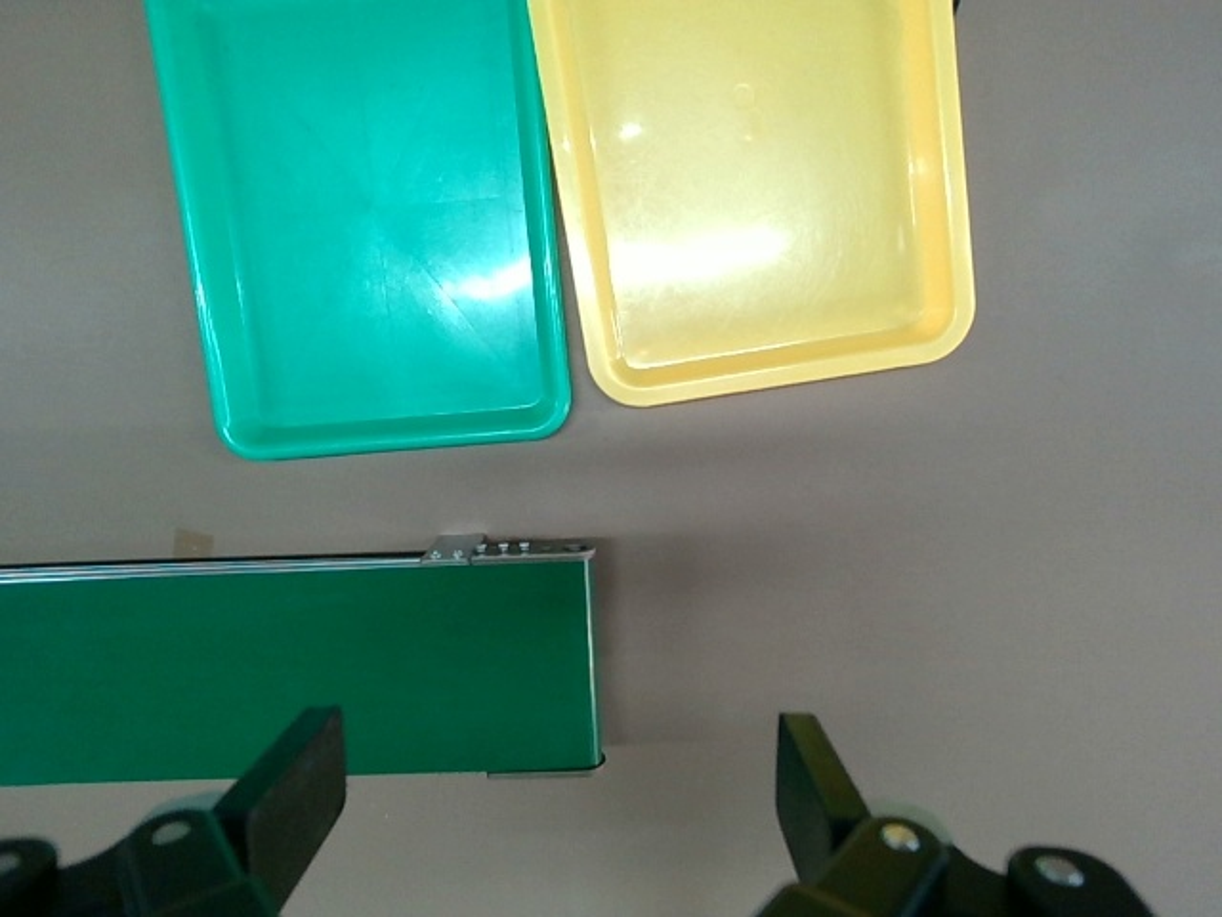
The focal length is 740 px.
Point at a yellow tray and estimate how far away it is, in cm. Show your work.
Position in the image: (757, 153)
Edges: (562, 204), (963, 174)
Size in the image = √((963 − 562)² + (204 − 174)²) = 402 px
True size ≈ 26.4 cm
Depth = focal length × true size ÷ size in the image = 740 × 26.4 ÷ 402 = 48.6 cm
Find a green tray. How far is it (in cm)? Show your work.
Position in the image: (363, 167)
Edges: (185, 233), (551, 201)
Size in the image = √((551 − 185)² + (233 − 201)²) = 367 px
True size ≈ 25.0 cm
Depth = focal length × true size ÷ size in the image = 740 × 25.0 ÷ 367 = 50.4 cm
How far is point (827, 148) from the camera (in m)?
0.505
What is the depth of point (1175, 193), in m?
0.509
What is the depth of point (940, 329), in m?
0.504
